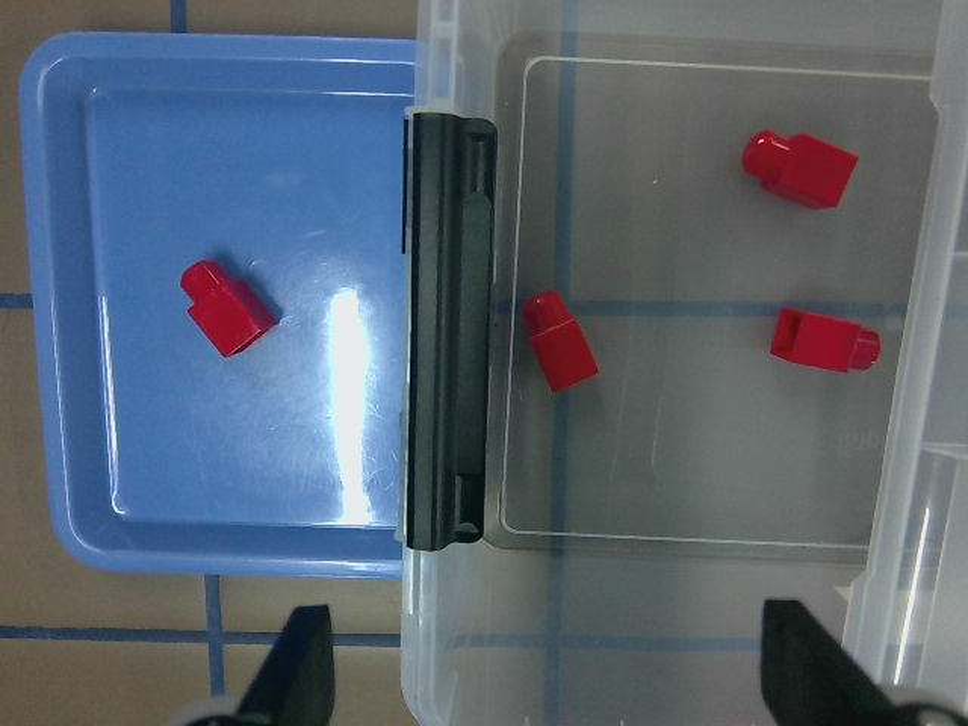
The approach depth from the fingertips to the blue tray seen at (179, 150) is about 0.296 meters.
Compared with the jaws, the blue tray is off to the left.
In the wrist camera image, the vertical offset of the blue tray from the gripper's pointing line is 0.160 meters up.
